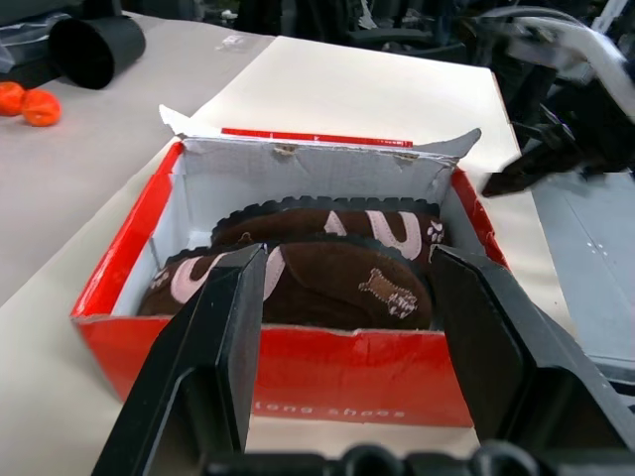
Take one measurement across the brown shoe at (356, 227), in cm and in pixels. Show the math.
Real size ≈ 13.9 cm
Opposite edges: (232, 213), (443, 237)
Size in the image = sqrt((443 - 232)^2 + (237 - 213)^2) = 212 px
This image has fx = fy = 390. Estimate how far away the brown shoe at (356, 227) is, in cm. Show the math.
Distance = focal length * real size / size in the image = 390 * 13.9 / 212 = 25.6 cm
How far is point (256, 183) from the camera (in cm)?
28.0
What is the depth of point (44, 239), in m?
0.288
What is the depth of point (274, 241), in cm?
22.5
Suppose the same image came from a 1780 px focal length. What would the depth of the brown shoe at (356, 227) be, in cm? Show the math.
Distance = focal length * real size / size in the image = 1780 * 13.9 / 212 = 116.7 cm
